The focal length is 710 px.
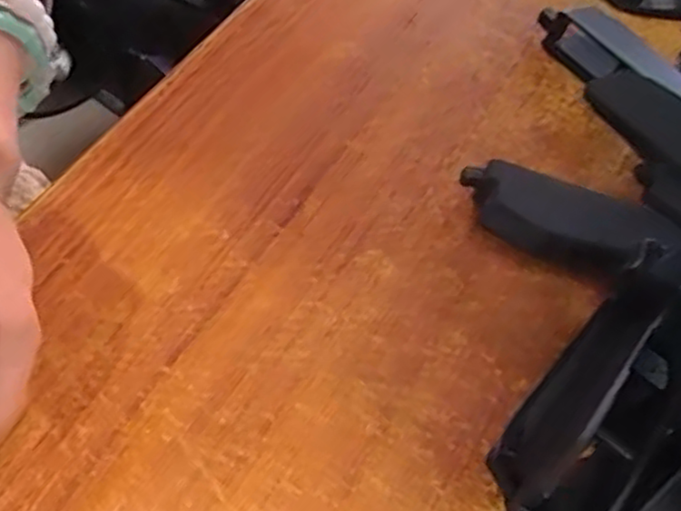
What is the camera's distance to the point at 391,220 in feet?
0.731

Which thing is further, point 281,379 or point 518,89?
point 518,89

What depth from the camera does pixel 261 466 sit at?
185mm

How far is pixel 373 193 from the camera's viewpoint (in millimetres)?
228

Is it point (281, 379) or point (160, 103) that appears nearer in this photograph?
point (281, 379)

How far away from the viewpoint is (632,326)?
193 millimetres

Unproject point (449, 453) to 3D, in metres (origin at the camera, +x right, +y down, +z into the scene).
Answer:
(0.029, 0.053, 0.191)

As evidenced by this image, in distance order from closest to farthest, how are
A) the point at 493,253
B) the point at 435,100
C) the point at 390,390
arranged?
the point at 390,390
the point at 493,253
the point at 435,100

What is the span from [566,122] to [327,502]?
15.3cm

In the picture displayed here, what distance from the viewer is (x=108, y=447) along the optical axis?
0.183 metres

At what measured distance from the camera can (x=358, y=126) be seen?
24.0cm

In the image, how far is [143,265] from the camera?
0.681 feet

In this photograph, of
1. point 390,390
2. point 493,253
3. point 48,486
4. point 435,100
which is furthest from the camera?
point 435,100

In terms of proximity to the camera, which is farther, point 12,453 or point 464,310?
point 464,310

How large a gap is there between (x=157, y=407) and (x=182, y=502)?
25 mm

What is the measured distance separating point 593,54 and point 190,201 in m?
0.151

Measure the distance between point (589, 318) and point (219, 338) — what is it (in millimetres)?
109

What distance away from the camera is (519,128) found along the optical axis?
245 mm

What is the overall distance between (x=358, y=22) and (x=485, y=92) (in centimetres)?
5.5

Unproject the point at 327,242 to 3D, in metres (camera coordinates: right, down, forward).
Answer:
(-0.004, -0.004, 0.216)

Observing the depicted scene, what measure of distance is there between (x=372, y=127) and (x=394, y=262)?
0.169 feet

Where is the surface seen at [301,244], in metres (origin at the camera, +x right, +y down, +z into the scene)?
(-0.012, -0.003, 0.215)

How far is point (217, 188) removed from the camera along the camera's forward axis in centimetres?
22.2
